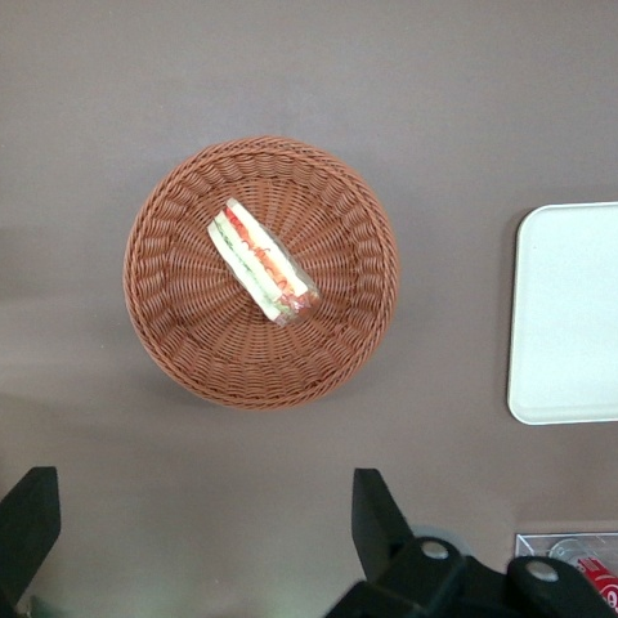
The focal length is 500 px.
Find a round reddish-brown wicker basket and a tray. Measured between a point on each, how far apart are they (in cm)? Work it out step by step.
Round reddish-brown wicker basket: at (196, 318), depth ≈ 58.5 cm
Tray: at (582, 363), depth ≈ 60.3 cm
Difference across the image ≈ 47.0 cm
Depth difference = 60.3 − 58.5 = 1.8 cm
Distance = √(difference across the image² + depth difference²) = √(47.0² + 1.8²) = 47.0 cm
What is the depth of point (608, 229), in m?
0.570
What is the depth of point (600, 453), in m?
0.628
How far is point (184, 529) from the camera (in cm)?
65.5
